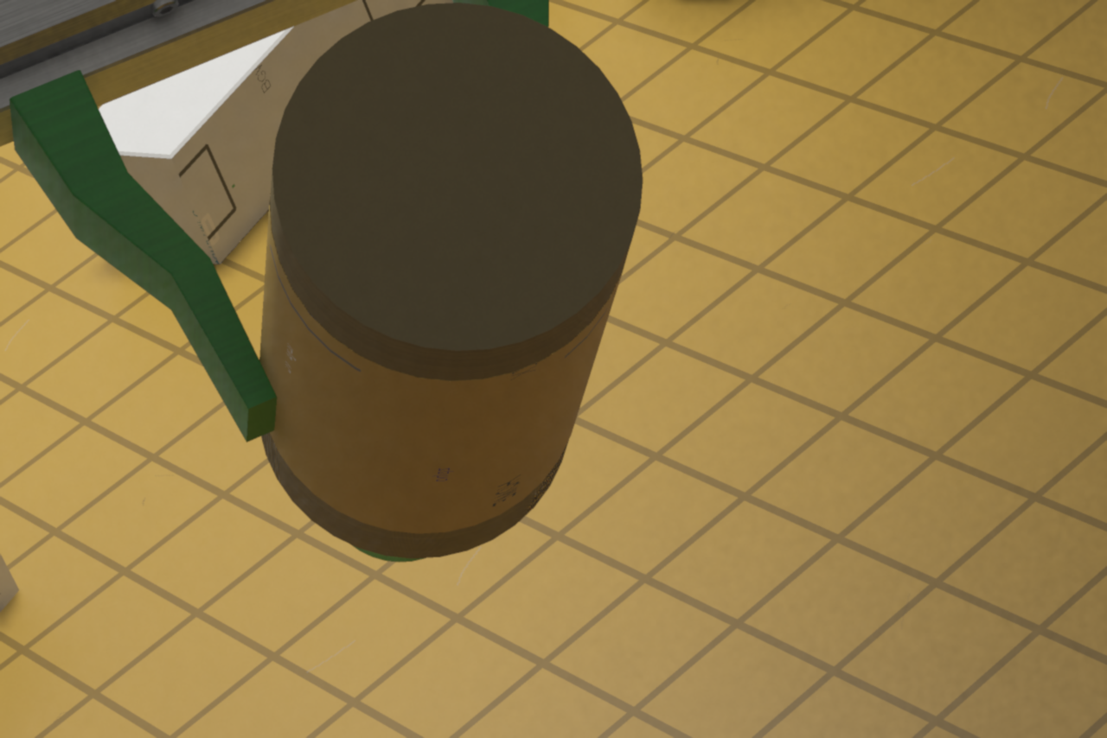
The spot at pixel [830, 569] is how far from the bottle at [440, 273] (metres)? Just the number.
0.378
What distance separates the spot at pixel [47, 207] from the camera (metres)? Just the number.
1.252
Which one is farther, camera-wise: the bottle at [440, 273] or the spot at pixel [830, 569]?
spot at pixel [830, 569]
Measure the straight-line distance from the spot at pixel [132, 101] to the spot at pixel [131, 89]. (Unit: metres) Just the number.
0.478
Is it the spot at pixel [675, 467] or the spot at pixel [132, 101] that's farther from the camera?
spot at pixel [132, 101]
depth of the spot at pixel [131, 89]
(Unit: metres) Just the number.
0.728
